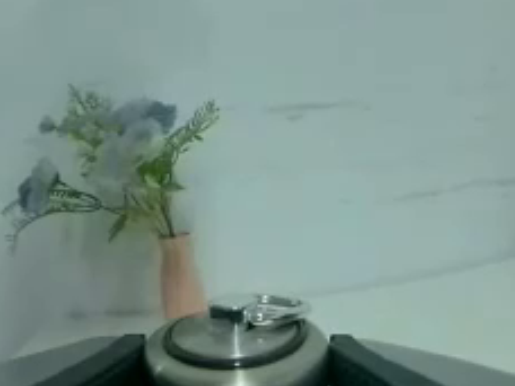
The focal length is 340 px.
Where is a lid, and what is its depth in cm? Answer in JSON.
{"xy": [254, 328], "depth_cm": 9.7}
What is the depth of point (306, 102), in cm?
49.1
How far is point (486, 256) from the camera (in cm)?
51.5
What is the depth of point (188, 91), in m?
0.481
